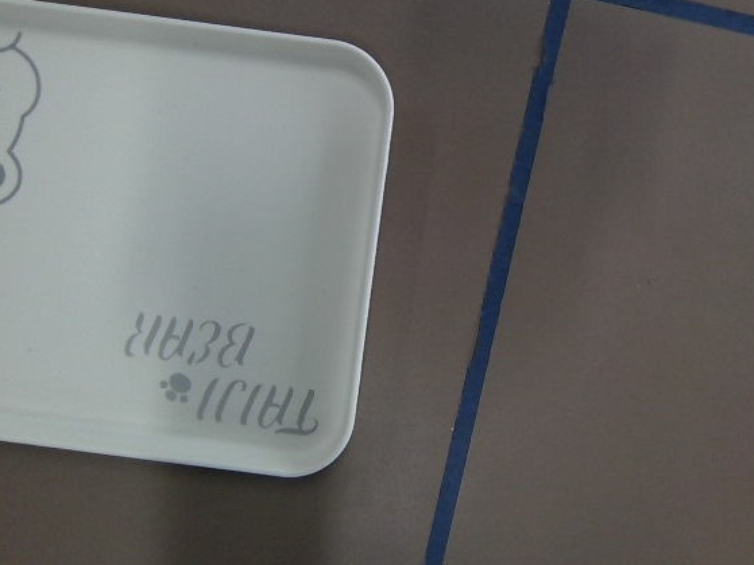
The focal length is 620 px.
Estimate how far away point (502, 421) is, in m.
0.334
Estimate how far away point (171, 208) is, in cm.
32.4
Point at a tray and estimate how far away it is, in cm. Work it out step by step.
Location: (192, 167)
Edges: (144, 457), (198, 23)
Size in the image = √((198 - 144)² + (457 - 23)²) = 437 px
Actual size ≈ 22.6 cm
Distance from the camera = focal length · actual size / size in the image = 620 · 22.6 / 437 = 32.1 cm
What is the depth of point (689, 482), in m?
0.337
